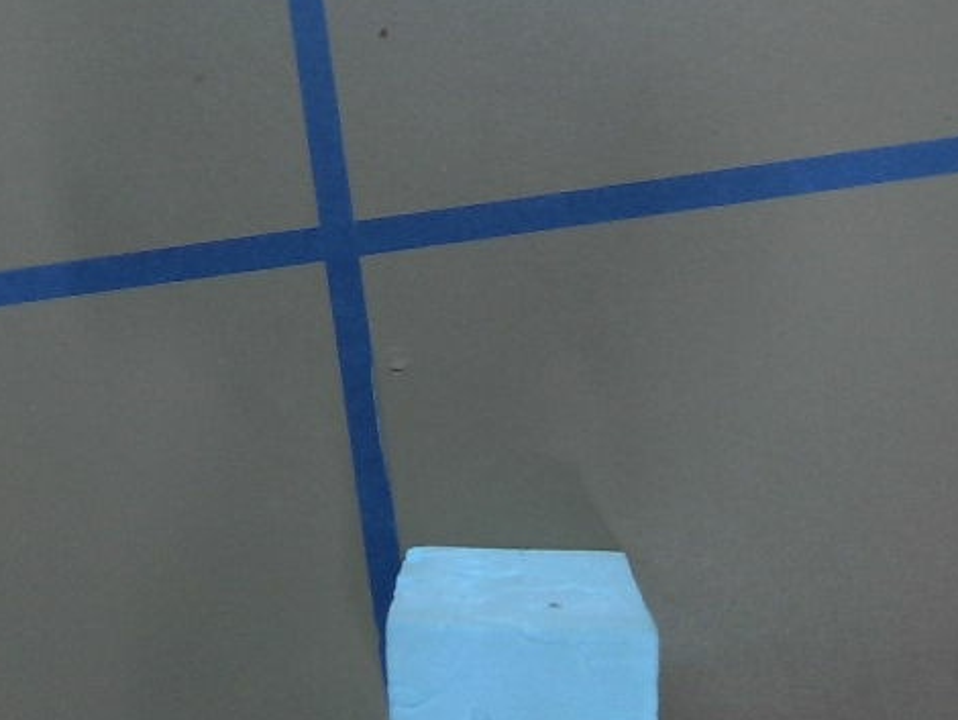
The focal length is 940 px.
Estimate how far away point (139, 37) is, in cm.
27.1
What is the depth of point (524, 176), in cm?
26.8
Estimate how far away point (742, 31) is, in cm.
26.5
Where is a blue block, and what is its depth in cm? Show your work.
Location: (522, 651)
Edges: (388, 653), (657, 653)
Size in pixels = 657 − 388 = 269 px
Physical size ≈ 6.0 cm
Depth = focal length × physical size / size in pixels = 940 × 6.0 / 269 = 21.0 cm
